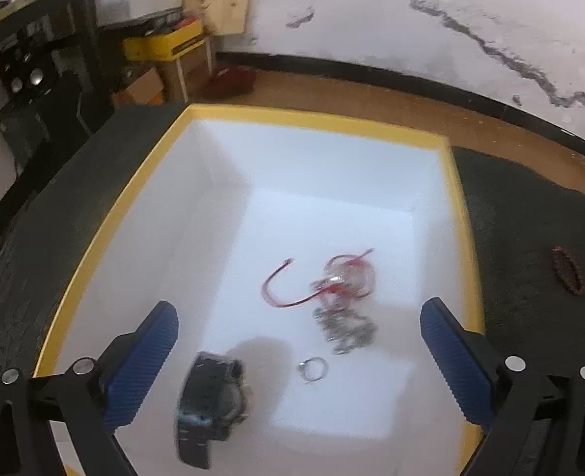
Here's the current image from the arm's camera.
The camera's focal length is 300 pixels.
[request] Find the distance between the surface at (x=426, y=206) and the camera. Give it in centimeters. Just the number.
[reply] 26.0
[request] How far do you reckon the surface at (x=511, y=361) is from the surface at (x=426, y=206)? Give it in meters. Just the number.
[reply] 0.216
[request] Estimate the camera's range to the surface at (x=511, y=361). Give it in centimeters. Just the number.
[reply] 6.4
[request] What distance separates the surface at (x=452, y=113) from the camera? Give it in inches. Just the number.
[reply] 50.2
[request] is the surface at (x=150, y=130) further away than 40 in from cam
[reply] no
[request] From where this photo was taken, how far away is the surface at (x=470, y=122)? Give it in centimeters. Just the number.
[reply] 123.8
